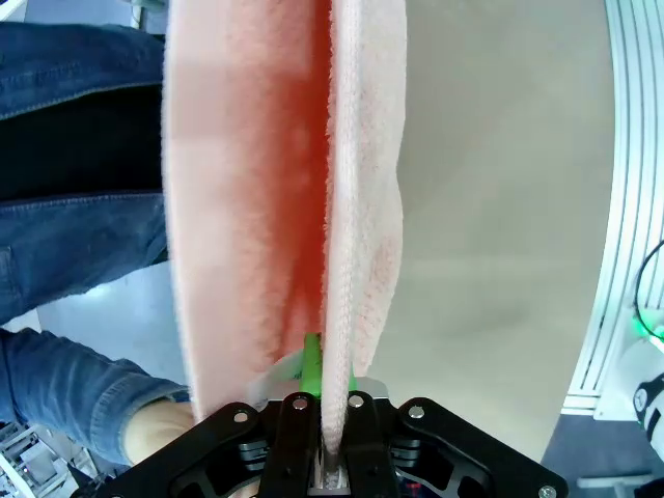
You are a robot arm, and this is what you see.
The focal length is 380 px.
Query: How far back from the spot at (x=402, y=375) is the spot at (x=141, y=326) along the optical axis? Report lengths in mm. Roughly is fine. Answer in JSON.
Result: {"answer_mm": 1496}
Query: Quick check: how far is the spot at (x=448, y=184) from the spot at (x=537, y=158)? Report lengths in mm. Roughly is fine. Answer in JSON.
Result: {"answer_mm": 122}
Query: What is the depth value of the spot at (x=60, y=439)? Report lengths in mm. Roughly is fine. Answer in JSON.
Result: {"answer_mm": 3132}
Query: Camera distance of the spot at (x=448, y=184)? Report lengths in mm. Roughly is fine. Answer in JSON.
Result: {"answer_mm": 457}
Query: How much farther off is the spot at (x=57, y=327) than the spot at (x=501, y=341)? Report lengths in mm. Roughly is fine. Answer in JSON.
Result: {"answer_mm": 2001}
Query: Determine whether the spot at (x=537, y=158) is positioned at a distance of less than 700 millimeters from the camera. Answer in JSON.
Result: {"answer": true}
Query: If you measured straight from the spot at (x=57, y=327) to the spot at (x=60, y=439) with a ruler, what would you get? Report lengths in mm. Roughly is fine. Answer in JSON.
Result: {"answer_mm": 1856}
